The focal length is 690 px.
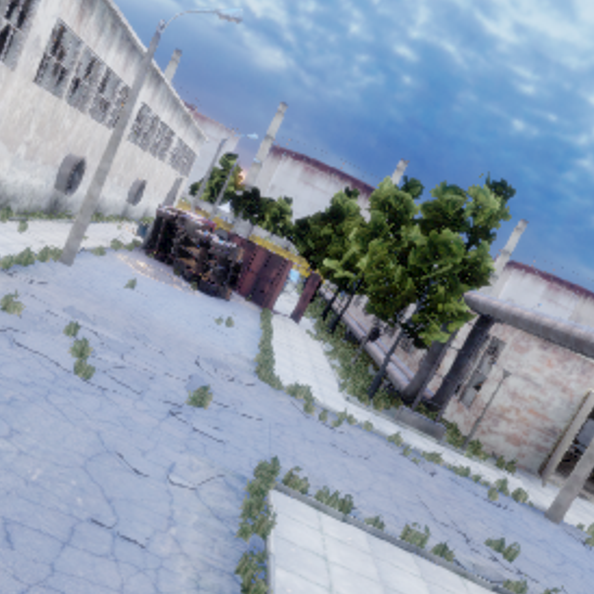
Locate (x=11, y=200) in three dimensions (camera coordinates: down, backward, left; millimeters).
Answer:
(-4088, -29724, 12480)

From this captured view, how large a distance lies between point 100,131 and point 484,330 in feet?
79.2

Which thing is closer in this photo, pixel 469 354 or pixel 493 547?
pixel 493 547

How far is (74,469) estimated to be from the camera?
963cm

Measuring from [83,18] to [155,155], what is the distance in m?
27.3

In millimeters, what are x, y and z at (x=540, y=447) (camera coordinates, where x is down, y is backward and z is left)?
(6221, -28524, -9682)

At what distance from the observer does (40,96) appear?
92.6 ft

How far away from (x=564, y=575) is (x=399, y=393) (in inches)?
448

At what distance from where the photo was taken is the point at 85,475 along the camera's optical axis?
9596 mm

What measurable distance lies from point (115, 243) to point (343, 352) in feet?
42.1

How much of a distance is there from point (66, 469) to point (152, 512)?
1403 mm

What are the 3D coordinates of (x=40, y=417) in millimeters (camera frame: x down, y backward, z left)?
(1988, -10818, 4215)

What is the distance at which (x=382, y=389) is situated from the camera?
2739 centimetres

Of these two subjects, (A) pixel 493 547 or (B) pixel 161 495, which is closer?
(B) pixel 161 495

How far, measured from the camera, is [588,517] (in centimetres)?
2528

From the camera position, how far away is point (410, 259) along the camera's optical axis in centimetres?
2536

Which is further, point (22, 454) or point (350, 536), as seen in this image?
point (350, 536)

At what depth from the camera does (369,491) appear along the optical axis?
51.2 feet

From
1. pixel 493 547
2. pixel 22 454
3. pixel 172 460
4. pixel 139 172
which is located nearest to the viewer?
pixel 22 454

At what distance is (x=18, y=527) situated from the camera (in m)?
7.52

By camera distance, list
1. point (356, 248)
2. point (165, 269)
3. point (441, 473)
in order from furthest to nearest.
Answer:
point (356, 248), point (165, 269), point (441, 473)

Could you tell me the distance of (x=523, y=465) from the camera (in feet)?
93.7

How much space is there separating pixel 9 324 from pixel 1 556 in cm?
871
